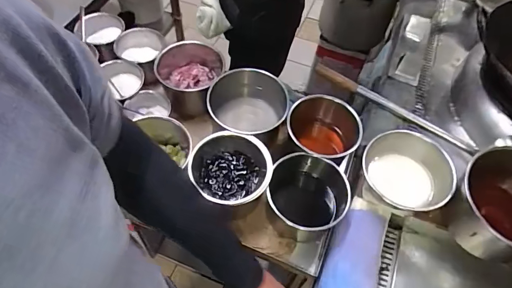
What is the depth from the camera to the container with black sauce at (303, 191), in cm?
74.0
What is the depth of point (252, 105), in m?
0.778
